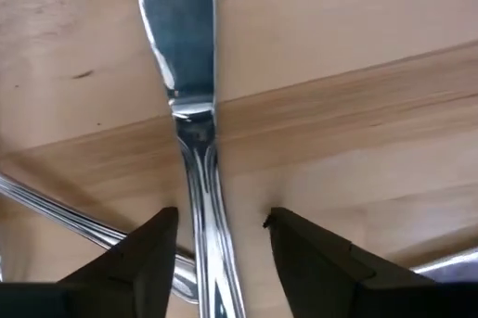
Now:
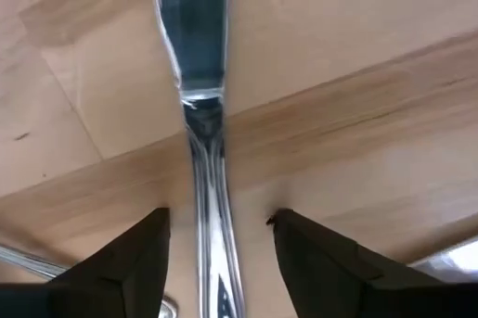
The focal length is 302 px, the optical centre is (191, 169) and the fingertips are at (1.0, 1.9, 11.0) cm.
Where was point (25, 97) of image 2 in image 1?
[101, 27]
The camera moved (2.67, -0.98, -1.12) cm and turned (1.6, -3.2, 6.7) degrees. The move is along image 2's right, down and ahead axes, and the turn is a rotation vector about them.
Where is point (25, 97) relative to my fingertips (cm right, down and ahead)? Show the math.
In image 1: (101, 27)
Lens distortion: small
Corrected for the turn = (101, 27) rotated by (-1.6, 3.2, -6.7) degrees = (105, 49)
Disparity in x = 105 - 25 = 80 px
Pixels from centre = 105 - 191 = -86 px
Depth = (focal length * move right - pixels from centre * move ahead) / disparity = (302 * 2.67 - (-86) * (-1.12)) / 80 = (806.34 - 96.32) / 80 = 710.02 / 80 = 8.9 cm
Right of the camera = (x - centre x) * depth / focal length = (25 - 191) * 8.9 / 302 = -4.9 cm
Down from the camera = (y - centre y) * depth / focal length = (97 - 169) * 8.9 / 302 = -2.1 cm
From the fingertips = (right, down, depth) - fingertips = (-4.9, -2.1, 8.9) - (1.0, 1.9, 11.0) = (-5.9, -4.0, -2.1) cm
Would closing now pinch that exact spot? no
